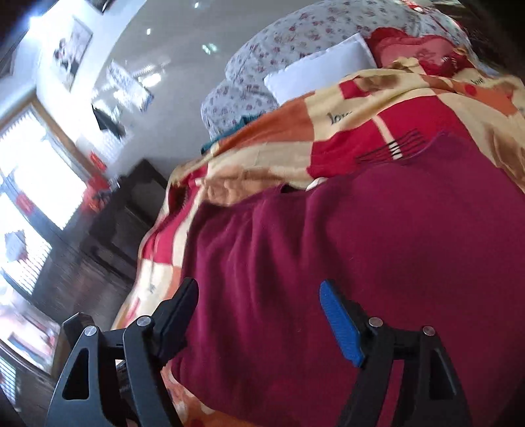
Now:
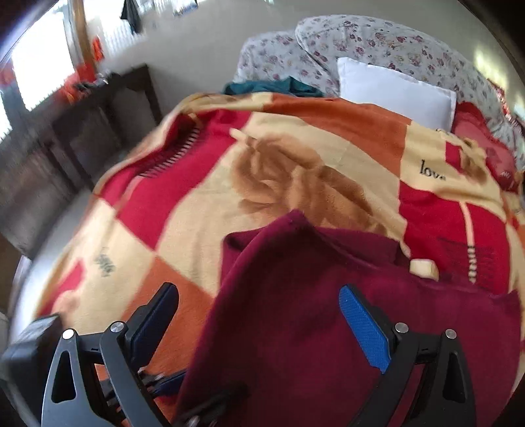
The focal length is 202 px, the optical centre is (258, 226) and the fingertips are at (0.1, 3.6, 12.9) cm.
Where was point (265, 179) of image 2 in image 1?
[216, 198]
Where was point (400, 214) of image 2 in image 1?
[313, 166]
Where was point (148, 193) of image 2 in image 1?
[164, 239]
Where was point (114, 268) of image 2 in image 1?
[155, 287]
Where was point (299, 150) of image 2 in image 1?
[229, 171]
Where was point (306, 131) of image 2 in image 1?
[236, 155]
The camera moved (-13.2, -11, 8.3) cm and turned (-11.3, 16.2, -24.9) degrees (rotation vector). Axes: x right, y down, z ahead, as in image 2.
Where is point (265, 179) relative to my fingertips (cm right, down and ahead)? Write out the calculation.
Match in image 1: (216, 198)
Lens distortion: small
Corrected for the turn = (216, 198) rotated by (11.3, -16.2, 24.9) degrees = (177, 120)
Disparity in x = 177 - 265 = -88 px
Pixels from centre = 177 - 258 = -81 px
Depth = (focal length * move right - pixels from centre * move ahead) / disparity = (202 * (-13.2) - (-81) * 8.3) / (-88) = (-2666.4 - (-672.3)) / (-88) = -1994.1 / (-88) = 22.7 cm
Right of the camera = (x - centre x) * depth / focal length = (265 - 258) * 22.7 / 202 = 0.8 cm
Down from the camera = (y - centre y) * depth / focal length = (179 - 226) * 22.7 / 202 = -5.3 cm
From the fingertips = (right, down, depth) - fingertips = (0.8, -5.3, 22.7) - (0.1, 3.6, 12.9) = (0.7, -8.9, 9.8) cm
Between the fingers? no
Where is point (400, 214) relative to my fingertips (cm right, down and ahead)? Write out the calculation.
Match in image 1: (313, 166)
Lens distortion: too large to triangulate
Depth: about 20.9 cm
Right of the camera: about 17.9 cm
Down from the camera: about -1.5 cm
From the fingertips = (right, down, depth) - fingertips = (17.9, -1.5, 20.9) - (0.1, 3.6, 12.9) = (17.8, -5.1, 8.0) cm
Between the fingers? no
